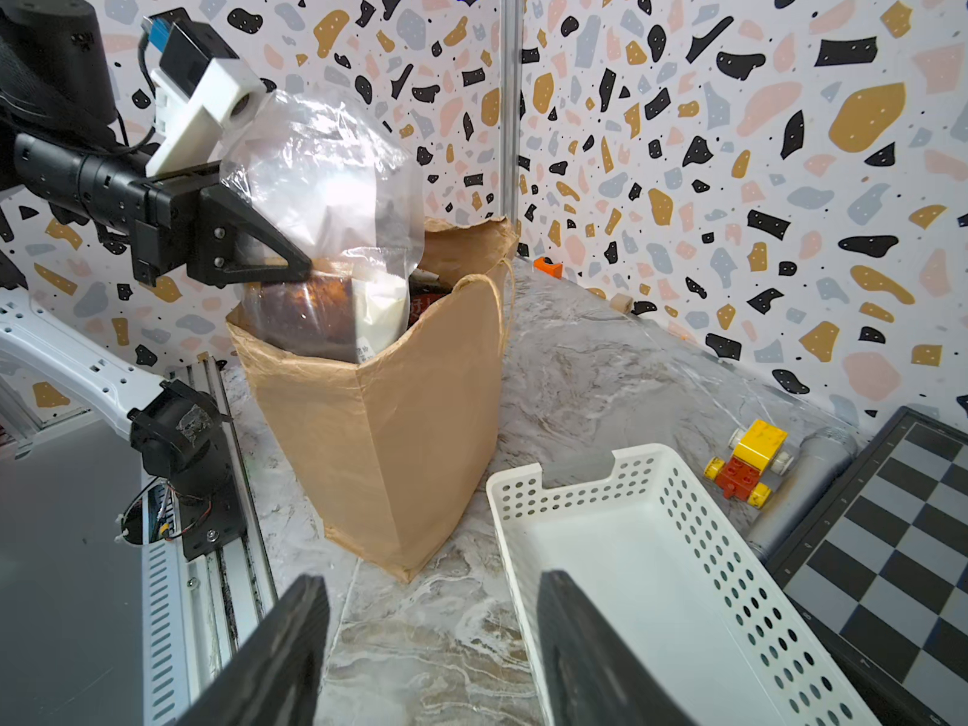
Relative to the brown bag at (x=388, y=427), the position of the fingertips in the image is lower.
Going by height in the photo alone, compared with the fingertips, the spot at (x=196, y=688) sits lower.
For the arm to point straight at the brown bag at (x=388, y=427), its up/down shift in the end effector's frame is 10 cm down.
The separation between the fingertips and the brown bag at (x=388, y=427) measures 23 cm.
